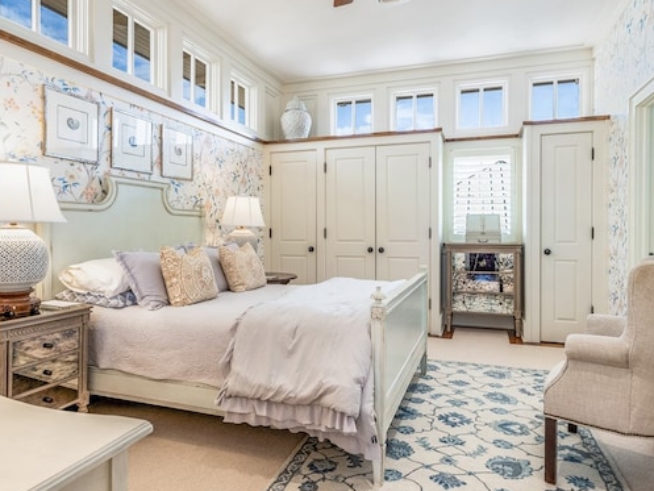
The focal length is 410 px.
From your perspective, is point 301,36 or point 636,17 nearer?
point 636,17

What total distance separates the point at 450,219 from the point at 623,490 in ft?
11.6

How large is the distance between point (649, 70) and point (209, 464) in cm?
374

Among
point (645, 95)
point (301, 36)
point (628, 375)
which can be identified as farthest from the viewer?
point (301, 36)

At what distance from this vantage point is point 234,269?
3.08 meters

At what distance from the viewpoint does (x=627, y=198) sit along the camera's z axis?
3.39 m

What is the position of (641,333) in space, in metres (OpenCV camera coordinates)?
(1.25, 0.35, 1.66)

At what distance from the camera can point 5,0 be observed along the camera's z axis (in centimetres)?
238

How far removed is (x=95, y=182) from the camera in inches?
113

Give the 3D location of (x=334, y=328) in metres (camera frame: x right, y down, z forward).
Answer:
(0.04, 0.38, 1.91)

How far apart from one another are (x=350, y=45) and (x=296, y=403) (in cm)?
382

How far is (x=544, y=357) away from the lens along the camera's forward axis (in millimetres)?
3770

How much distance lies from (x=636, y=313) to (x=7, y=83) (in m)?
3.32

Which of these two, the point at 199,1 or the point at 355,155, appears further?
the point at 355,155

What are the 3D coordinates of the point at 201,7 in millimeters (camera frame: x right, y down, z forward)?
(-1114, -2125, 3635)

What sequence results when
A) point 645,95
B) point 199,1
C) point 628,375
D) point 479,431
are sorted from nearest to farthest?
point 628,375 < point 479,431 < point 645,95 < point 199,1

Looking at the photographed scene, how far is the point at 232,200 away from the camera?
149 inches

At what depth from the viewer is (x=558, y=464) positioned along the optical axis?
2.06 meters

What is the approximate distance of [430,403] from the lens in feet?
9.01

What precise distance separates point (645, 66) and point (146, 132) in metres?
3.79

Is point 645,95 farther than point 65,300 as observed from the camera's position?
Yes

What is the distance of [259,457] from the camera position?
2.13m

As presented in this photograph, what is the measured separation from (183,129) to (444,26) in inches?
105
